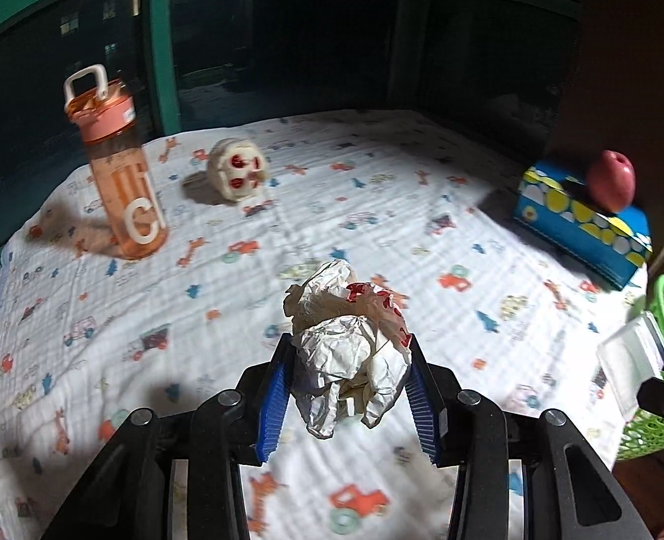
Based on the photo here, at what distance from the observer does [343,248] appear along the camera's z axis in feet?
1.132

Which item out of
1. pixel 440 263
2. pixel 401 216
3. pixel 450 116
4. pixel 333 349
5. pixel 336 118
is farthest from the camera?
pixel 450 116

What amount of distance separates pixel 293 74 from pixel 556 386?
701mm

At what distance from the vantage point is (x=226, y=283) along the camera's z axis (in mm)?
303

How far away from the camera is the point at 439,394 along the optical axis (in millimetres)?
79

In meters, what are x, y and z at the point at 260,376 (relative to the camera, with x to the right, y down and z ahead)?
(-0.023, 0.034, 0.092)

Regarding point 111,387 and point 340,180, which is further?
point 340,180

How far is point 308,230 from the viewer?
36.6 cm

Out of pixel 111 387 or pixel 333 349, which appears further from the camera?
pixel 111 387

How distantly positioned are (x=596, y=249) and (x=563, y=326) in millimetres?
146

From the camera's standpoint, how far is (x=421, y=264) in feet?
1.077

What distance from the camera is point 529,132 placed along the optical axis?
533mm

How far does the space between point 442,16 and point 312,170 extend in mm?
594

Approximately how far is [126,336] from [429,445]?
0.963 feet

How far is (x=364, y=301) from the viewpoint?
0.354 feet

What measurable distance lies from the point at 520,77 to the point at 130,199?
30.23 inches

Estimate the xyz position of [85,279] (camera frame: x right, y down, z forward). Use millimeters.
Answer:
(-321, 13, 296)

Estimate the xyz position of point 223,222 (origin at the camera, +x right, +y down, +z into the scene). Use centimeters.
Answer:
(-14.4, -6.2, 37.7)

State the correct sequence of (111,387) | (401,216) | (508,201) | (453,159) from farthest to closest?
(453,159) → (508,201) → (401,216) → (111,387)

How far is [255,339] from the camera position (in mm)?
258

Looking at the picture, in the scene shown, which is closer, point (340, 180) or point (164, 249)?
point (164, 249)

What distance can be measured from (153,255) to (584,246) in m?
0.576

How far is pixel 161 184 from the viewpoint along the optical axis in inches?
17.76
